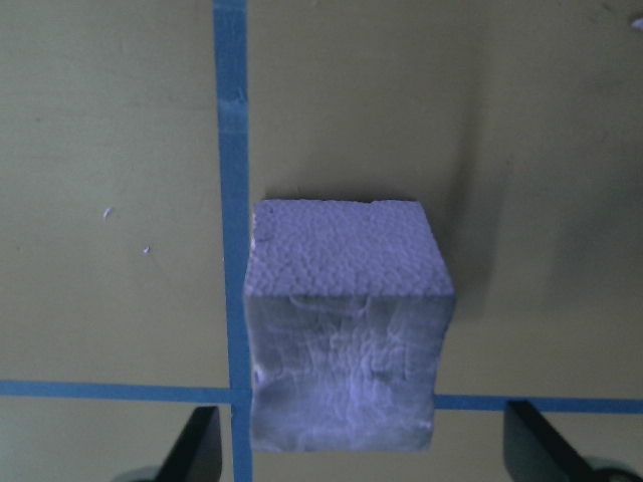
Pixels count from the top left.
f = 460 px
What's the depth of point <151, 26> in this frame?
roughly 140 mm
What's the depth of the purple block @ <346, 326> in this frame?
roughly 128 mm
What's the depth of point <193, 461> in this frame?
roughly 116 mm
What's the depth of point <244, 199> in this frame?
roughly 169 mm
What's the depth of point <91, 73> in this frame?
roughly 147 mm
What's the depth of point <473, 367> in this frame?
roughly 213 mm
